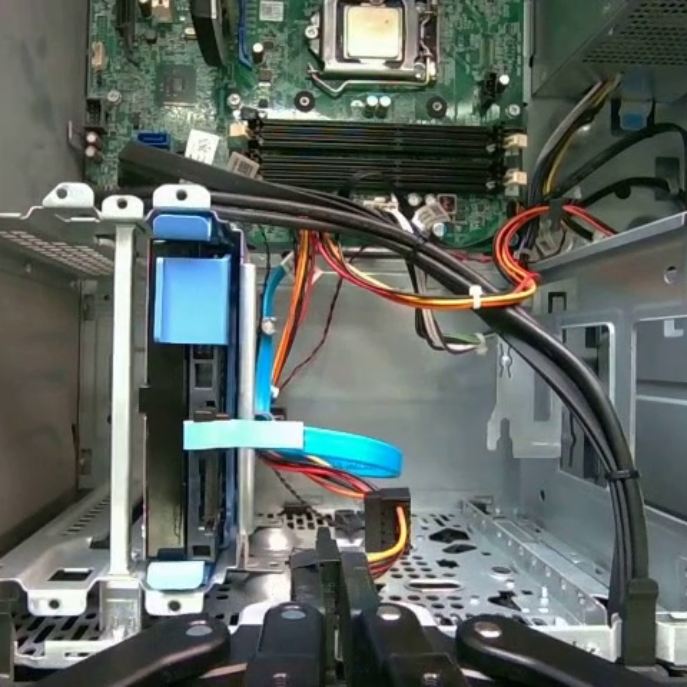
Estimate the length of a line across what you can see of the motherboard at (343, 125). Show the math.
Actual size ≈ 24.1 cm
Opposite edges: (86, 125), (521, 125)
Size in the image = 521 - 86 = 435 px
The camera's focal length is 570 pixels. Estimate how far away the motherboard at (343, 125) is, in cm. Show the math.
Distance = focal length × actual size / size in the image = 570 × 24.1 / 435 = 31.6 cm
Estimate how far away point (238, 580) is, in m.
0.197
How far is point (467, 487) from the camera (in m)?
0.333
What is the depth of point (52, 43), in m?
0.268
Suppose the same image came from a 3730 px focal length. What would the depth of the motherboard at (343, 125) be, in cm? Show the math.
Distance = focal length × actual size / size in the image = 3730 × 24.1 / 435 = 206.7 cm
